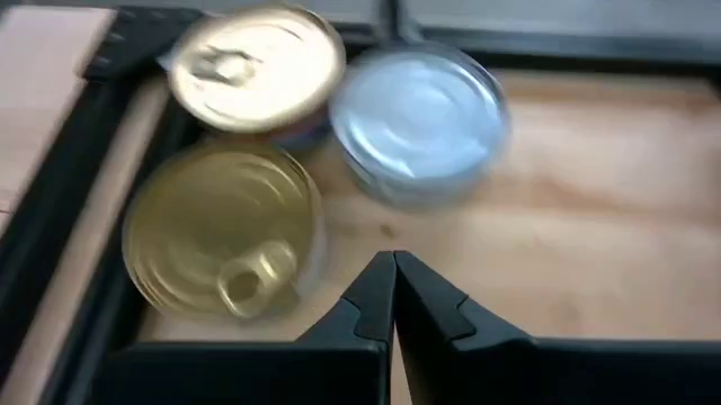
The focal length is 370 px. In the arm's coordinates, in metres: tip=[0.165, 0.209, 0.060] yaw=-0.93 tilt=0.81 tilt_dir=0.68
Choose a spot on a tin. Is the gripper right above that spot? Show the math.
Tin: pixel (227, 251)
Spot straight below the gripper: (391, 312)
Error right in the image ~ -0.070 m
Error up in the image ~ 0.020 m
Image right, in the arm's axes = (cos(yaw), sin(yaw)) = (cos(-0.93), sin(-0.93)) = (0.598, -0.802)
Image up, in the arm's axes = (-sin(yaw), cos(yaw)) = (0.802, 0.598)
Move = error right * image right + error up * image up = -0.070 * (0.598, -0.802) + 0.020 * (0.802, 0.598) = (-0.026, 0.068) m
Target = tip + move = (0.165, 0.209) + (-0.026, 0.068) = (0.139, 0.277) m
Length of the move = sqrt((-0.026)**2 + 0.068**2) = 0.073 m
Lined up (within 0.02 m)? 0.073 >= 0.02, so no
